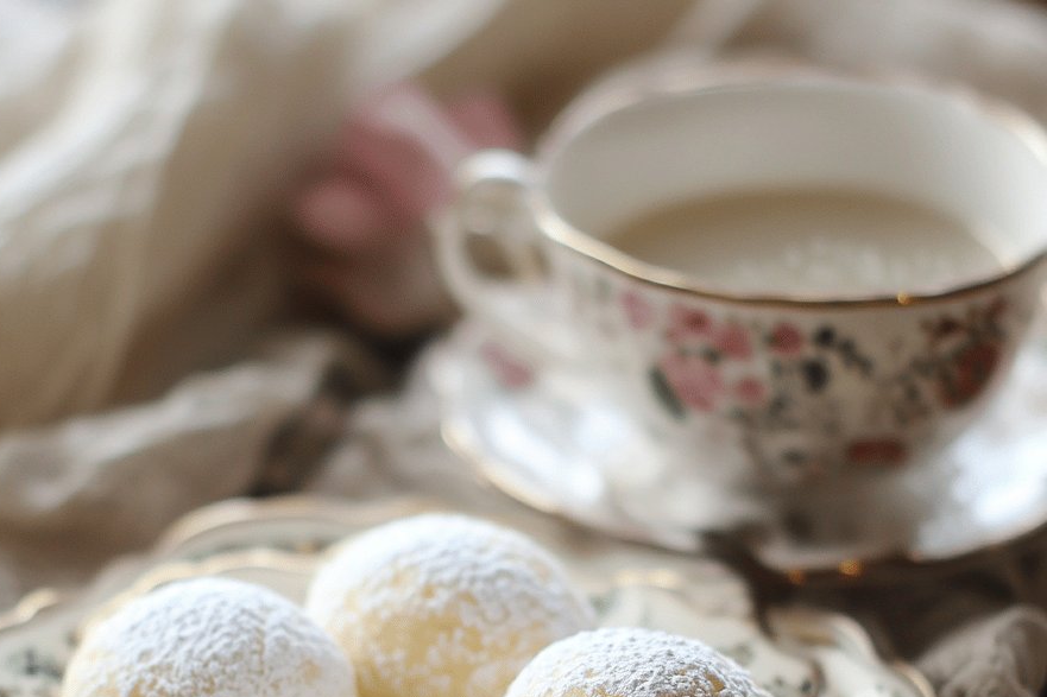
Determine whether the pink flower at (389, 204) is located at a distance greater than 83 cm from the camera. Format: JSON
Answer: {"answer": false}
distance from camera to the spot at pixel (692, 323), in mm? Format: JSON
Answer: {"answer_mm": 479}
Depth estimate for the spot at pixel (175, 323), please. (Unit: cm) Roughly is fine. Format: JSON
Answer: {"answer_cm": 61}
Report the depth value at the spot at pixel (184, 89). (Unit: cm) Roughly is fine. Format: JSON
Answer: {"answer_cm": 59}
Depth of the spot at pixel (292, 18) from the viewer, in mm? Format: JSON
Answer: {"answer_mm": 621}
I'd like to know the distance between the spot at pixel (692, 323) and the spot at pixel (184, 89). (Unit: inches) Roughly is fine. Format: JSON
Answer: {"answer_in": 7}
